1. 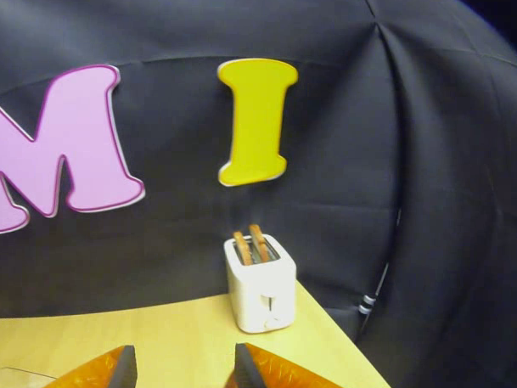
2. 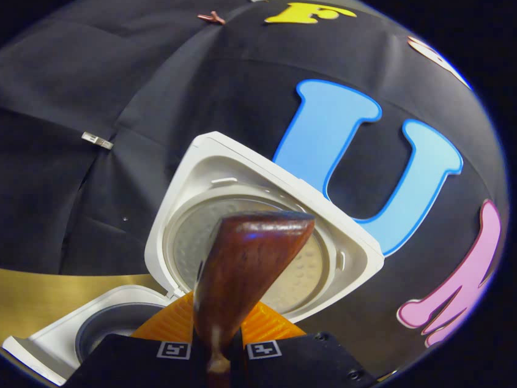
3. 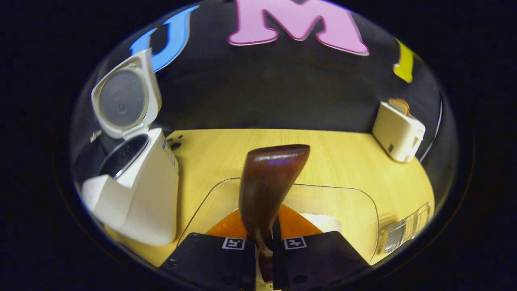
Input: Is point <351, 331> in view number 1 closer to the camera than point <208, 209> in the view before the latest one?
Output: No.
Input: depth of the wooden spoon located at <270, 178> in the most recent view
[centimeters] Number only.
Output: 6.1
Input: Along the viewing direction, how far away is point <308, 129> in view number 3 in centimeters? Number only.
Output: 42.9
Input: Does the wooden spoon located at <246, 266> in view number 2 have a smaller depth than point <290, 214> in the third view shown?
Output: Yes.
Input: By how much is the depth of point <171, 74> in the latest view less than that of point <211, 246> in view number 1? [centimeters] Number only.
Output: 33.2
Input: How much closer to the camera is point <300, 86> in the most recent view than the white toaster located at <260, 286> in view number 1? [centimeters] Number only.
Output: 15.8
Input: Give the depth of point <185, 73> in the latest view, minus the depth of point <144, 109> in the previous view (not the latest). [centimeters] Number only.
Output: -19.1
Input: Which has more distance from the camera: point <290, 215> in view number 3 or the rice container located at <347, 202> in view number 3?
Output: rice container located at <347, 202> in view number 3
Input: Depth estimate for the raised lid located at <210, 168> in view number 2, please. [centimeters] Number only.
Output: 17.5
